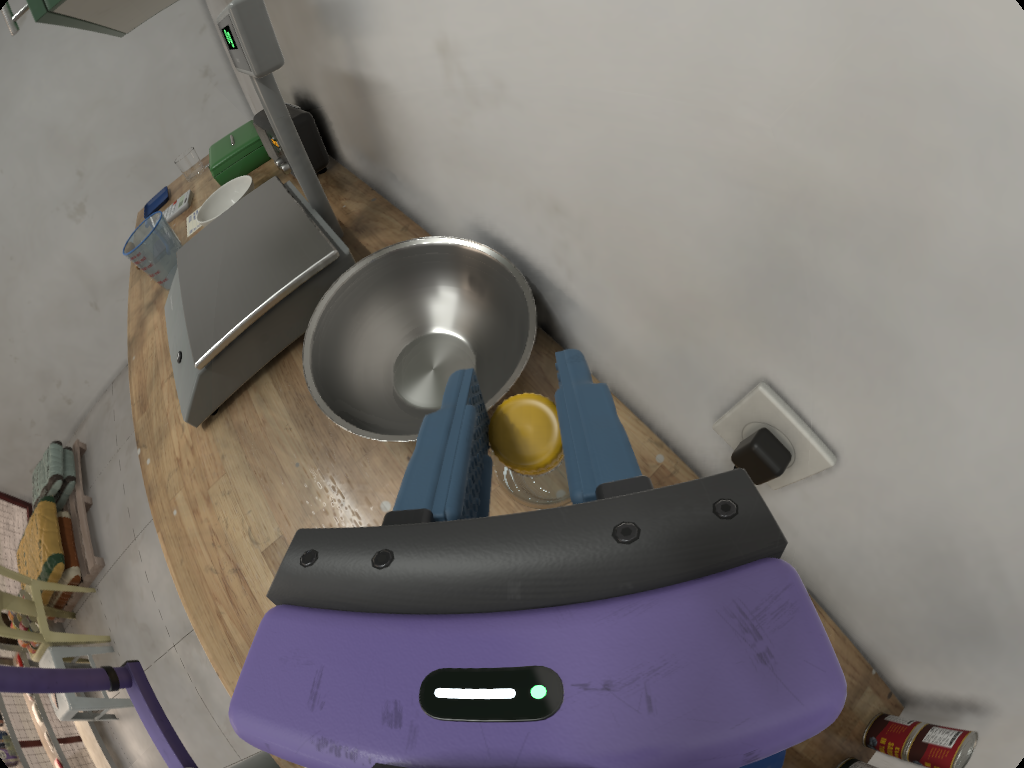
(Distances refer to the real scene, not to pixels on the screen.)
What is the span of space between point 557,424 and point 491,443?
0.026m

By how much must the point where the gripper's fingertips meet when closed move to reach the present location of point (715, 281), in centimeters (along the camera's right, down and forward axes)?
(12.5, -6.7, 5.8)

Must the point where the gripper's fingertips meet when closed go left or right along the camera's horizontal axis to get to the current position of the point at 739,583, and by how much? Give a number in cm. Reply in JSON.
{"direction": "right", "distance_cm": 2.9}

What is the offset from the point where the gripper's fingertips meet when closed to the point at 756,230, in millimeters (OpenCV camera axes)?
(127, -84, 10)

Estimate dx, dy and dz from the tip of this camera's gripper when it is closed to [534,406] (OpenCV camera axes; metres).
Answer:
(0.005, 0.006, -0.007)

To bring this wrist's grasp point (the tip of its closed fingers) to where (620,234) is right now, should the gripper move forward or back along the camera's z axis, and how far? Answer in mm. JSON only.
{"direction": "forward", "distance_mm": 101}

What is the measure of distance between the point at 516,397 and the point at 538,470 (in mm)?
30

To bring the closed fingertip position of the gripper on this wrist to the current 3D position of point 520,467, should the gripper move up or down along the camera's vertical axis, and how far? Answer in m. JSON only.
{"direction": "down", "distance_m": 0.029}

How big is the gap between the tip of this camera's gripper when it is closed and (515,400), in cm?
0.7

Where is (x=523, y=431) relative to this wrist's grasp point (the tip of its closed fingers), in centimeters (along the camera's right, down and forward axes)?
(0.1, 1.6, -0.9)

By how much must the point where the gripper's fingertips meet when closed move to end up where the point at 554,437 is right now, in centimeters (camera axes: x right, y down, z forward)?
(1.2, 1.8, -1.2)

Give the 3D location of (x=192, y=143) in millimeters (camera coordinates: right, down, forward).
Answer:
(-1679, -1264, 1216)

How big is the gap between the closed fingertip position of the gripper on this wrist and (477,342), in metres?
0.303

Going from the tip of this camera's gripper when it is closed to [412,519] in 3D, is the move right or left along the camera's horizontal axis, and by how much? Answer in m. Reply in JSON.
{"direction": "left", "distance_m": 0.026}

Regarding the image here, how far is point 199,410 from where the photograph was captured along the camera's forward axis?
39.6 centimetres

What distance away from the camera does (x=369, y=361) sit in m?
0.431

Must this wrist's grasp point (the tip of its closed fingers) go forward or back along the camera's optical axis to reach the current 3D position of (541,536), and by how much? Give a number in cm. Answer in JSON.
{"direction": "back", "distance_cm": 9.3}

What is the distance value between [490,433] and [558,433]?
2.6 centimetres

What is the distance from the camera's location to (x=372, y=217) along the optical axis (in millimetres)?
582

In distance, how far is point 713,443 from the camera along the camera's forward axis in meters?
0.321
